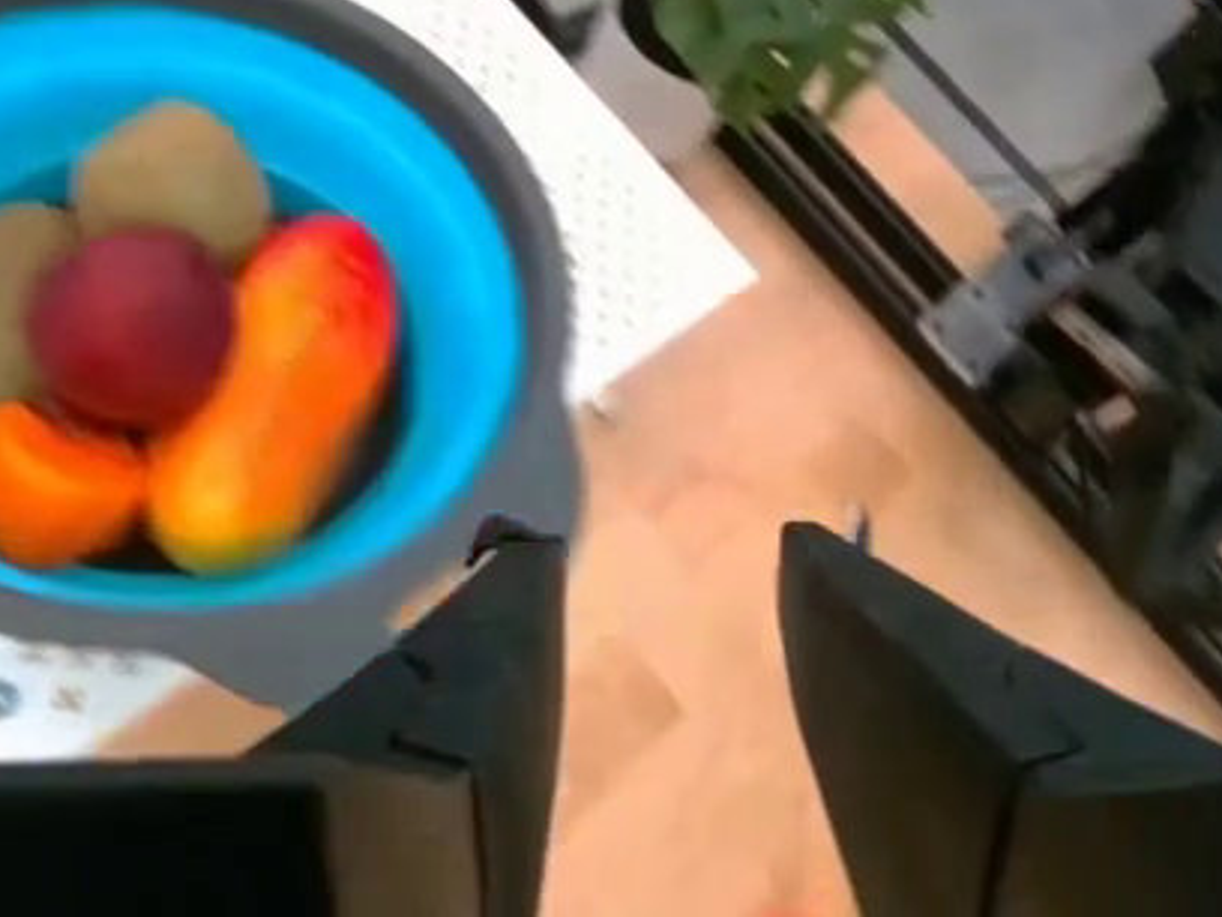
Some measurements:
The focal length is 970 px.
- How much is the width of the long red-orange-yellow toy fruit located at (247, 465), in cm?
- I'd estimate 4 cm.
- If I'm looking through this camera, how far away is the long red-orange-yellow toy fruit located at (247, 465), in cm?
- The long red-orange-yellow toy fruit located at (247, 465) sits about 24 cm away.
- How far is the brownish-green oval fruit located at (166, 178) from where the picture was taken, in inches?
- 10 in or so.
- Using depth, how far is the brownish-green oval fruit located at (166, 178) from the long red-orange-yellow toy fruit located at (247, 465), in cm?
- 8 cm or so.
